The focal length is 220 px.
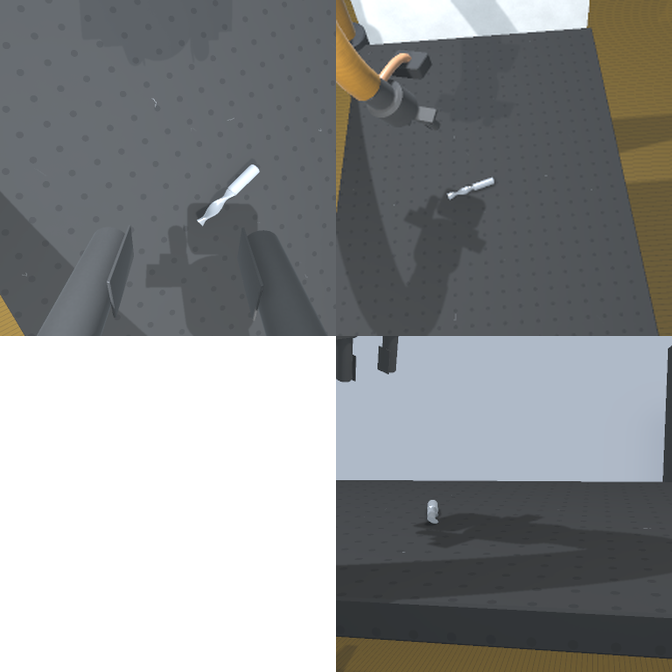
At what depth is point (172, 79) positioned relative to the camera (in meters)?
0.244

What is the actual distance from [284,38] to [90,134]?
247 millimetres

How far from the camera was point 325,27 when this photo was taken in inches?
10.18

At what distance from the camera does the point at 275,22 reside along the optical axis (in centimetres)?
25.2

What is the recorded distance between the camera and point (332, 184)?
269 millimetres

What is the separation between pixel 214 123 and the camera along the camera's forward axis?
0.250 m

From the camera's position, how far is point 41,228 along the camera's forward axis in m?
0.238

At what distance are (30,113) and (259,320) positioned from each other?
345 millimetres

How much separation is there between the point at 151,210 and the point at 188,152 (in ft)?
0.249

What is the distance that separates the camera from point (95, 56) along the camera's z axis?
235 millimetres

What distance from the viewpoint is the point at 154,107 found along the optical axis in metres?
0.243

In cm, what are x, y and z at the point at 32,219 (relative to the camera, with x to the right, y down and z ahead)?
(-13.5, 5.1, 23.7)

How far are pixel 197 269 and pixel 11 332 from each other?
1075mm

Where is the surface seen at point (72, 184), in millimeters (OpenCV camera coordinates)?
(-97, 18, 239)

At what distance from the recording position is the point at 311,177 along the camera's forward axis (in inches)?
10.45

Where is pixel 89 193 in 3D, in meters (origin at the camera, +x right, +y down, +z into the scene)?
(-0.080, 0.027, 0.241)
